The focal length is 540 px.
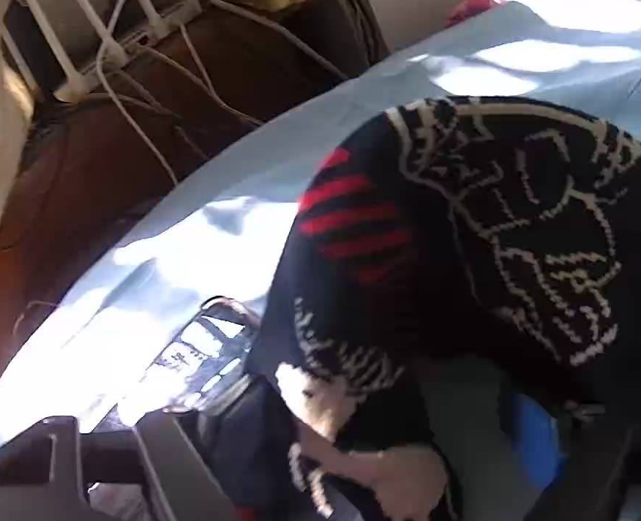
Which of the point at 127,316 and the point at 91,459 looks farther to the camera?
the point at 127,316

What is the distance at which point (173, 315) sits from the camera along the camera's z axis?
0.260 metres

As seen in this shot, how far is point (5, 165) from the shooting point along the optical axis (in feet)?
1.248

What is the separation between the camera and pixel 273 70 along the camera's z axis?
0.498 metres

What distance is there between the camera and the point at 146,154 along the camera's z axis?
475 mm

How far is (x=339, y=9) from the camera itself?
1.524ft

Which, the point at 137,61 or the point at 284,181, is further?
the point at 137,61

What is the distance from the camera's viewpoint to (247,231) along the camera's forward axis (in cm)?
27.8

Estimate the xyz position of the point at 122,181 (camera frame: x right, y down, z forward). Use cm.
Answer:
(-18.4, -7.1, 47.9)

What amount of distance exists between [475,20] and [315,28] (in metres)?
0.192

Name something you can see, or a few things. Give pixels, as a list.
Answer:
- bunched sleeve [490, 232]

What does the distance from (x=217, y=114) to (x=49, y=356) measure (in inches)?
10.92

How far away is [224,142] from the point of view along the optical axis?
1.617 feet

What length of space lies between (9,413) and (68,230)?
9.68 inches

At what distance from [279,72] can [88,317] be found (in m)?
0.308

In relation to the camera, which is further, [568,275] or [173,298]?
[173,298]

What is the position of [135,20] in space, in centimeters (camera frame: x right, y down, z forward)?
(-18.7, -23.3, 48.0)

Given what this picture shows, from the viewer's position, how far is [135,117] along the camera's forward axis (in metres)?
0.459
